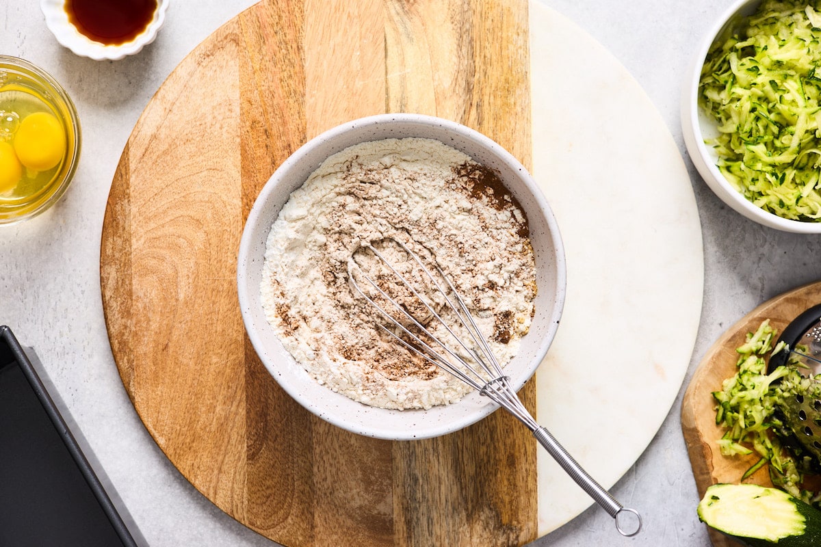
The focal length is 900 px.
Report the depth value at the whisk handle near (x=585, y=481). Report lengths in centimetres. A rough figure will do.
53
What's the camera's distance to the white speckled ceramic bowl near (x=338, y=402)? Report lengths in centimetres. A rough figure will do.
60
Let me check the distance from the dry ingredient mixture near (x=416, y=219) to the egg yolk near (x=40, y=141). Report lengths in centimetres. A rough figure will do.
29
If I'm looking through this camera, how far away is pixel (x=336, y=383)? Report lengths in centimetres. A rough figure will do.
60
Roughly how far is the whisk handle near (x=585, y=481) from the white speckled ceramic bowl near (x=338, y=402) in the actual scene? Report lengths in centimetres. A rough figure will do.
17
